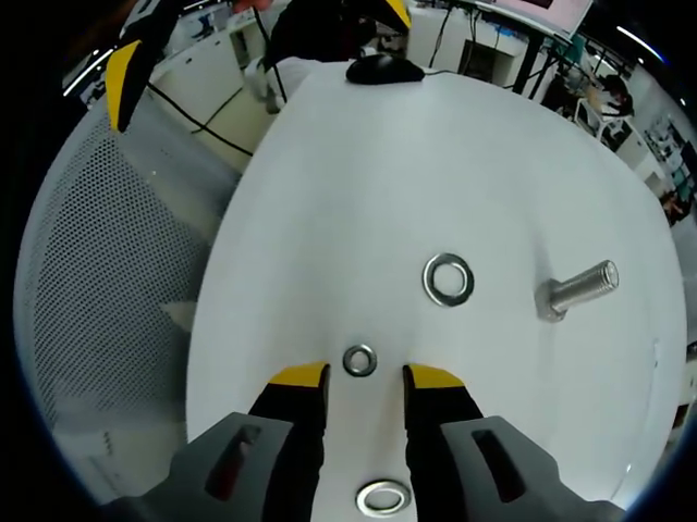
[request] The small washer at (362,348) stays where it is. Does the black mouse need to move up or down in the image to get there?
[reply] down
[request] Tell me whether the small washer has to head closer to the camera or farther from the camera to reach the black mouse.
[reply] farther
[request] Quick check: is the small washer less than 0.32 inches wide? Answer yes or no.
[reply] no
